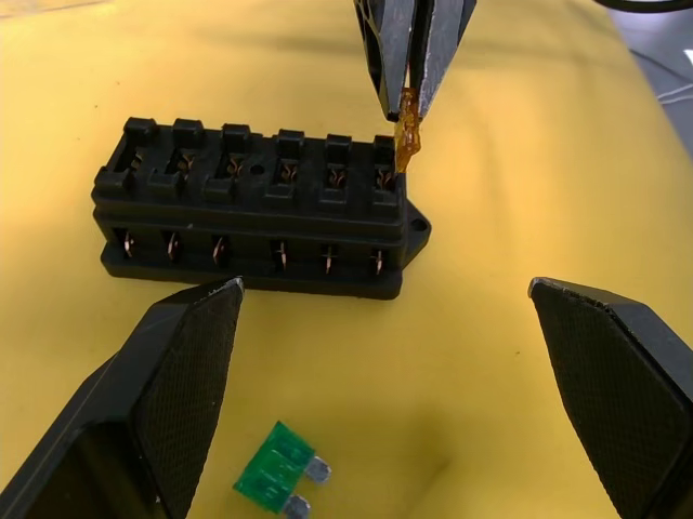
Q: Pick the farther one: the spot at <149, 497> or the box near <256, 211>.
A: Of the two, the spot at <149, 497> and the box near <256, 211>, the farther is the box near <256, 211>.
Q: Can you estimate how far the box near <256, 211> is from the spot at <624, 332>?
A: A straight line from the spot at <624, 332> to the box near <256, 211> would be 9.5 cm long.
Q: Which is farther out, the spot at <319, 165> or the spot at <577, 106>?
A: Of the spot at <319, 165> and the spot at <577, 106>, the one sitting further away is the spot at <577, 106>.
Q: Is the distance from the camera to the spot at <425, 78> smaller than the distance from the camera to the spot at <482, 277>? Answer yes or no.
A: Yes.
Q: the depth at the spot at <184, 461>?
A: The camera sees the spot at <184, 461> at a depth of 6.9 cm.
